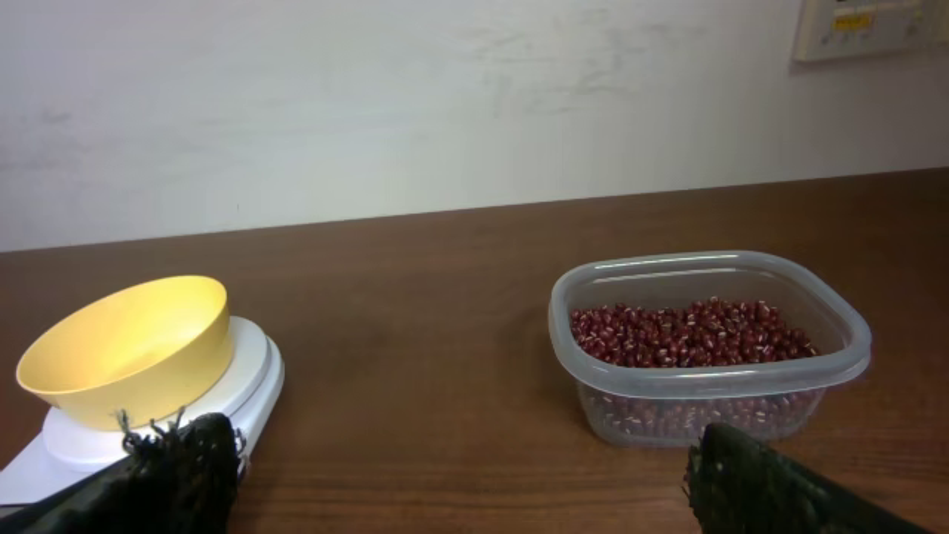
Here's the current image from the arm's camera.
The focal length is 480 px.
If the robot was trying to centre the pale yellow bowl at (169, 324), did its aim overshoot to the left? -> no
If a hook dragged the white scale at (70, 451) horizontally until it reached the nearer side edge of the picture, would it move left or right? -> left
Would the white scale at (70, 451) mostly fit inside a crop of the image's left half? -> yes
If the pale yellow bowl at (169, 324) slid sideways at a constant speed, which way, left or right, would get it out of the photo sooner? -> left
